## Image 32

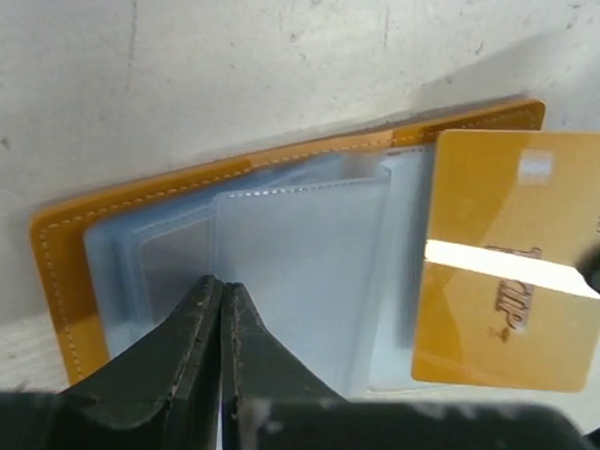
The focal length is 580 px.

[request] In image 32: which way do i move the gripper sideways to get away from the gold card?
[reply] left
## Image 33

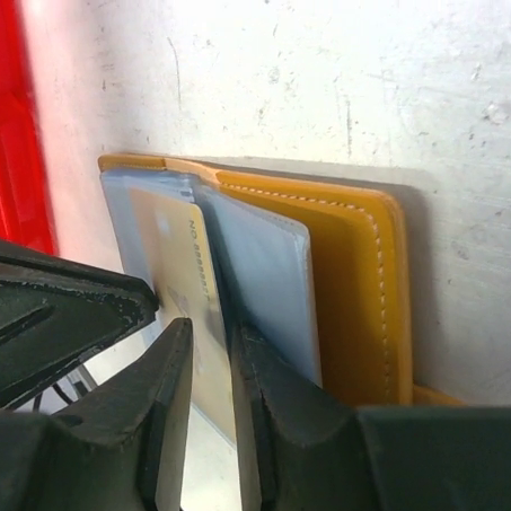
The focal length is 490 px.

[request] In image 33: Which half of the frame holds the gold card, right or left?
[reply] left
